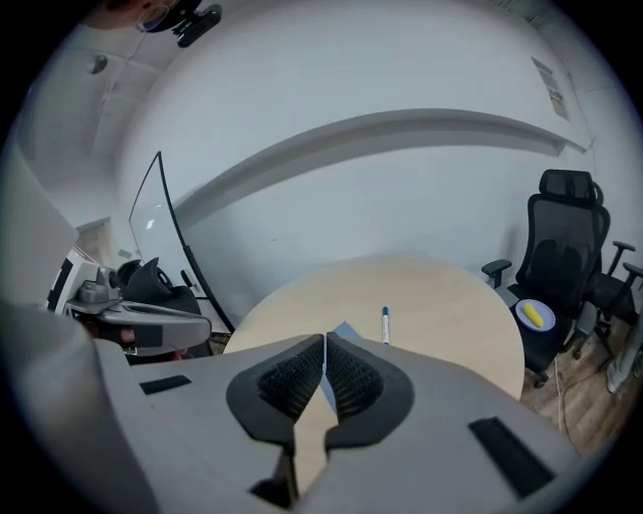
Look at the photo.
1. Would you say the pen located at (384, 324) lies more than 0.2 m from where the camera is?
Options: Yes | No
Yes
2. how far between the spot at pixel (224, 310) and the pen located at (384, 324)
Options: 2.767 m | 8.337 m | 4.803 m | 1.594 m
1.594 m
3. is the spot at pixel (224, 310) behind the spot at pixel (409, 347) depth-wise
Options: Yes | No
Yes
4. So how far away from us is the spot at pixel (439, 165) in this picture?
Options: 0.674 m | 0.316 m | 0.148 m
0.674 m
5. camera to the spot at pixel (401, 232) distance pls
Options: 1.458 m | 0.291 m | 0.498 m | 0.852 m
0.852 m
